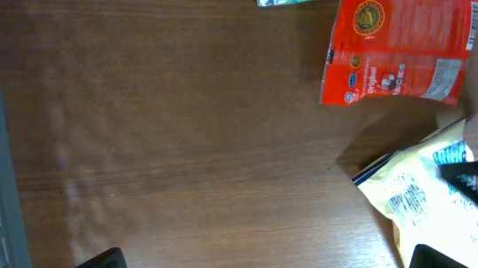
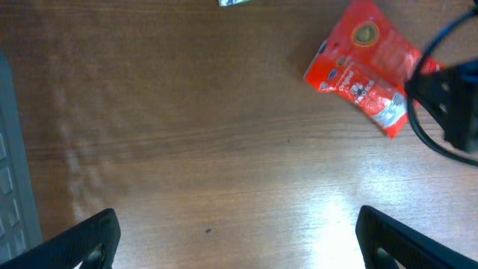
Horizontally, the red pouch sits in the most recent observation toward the right.
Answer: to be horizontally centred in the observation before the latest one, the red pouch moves left.
